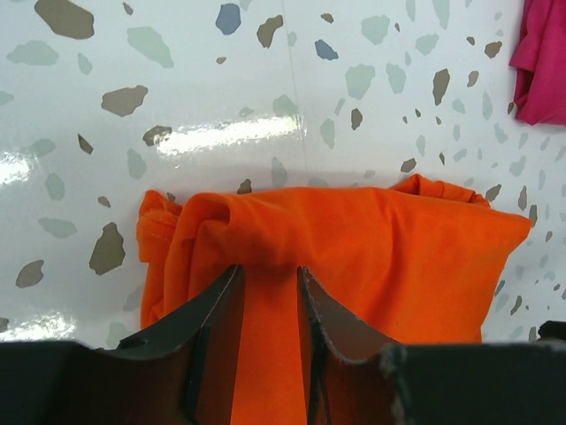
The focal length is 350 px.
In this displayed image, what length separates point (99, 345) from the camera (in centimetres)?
16.7

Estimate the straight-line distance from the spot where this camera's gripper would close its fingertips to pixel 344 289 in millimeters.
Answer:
45

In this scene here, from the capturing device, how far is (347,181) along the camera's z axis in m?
0.213

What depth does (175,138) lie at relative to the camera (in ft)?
0.554

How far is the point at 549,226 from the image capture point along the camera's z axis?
0.311 metres

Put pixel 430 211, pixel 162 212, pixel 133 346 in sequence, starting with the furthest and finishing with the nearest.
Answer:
pixel 430 211 → pixel 162 212 → pixel 133 346

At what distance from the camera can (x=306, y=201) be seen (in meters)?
0.161

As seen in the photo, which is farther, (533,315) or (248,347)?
(533,315)

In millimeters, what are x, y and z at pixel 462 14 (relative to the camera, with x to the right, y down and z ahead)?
(119, -137, 233)

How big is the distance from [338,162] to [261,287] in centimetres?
9.5

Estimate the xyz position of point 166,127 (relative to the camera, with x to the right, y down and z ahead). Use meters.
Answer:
(-0.059, -0.043, 0.166)

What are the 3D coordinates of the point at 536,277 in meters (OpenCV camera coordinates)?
(0.228, 0.057, 0.314)

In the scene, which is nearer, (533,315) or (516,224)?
(516,224)

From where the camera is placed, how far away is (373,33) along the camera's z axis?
206mm

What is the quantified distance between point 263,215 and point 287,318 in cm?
5.7

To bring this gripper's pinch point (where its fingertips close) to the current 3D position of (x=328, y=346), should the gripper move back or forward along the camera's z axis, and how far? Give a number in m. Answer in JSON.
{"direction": "back", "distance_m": 0.081}

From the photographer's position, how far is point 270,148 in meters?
0.190

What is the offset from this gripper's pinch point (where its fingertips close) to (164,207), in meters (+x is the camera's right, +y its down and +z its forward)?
(-0.049, -0.028, 0.011)

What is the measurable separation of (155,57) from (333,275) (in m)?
0.132

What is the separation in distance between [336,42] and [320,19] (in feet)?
0.049

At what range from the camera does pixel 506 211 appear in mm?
282

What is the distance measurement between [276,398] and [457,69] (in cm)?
23.9

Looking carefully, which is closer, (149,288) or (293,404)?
(149,288)

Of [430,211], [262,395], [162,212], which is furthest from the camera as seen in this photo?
[430,211]

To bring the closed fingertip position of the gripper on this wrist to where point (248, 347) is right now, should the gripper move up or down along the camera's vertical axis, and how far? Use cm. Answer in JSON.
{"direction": "down", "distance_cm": 3.7}

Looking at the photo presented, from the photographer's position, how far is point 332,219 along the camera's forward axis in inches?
6.48

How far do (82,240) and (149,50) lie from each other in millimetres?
93
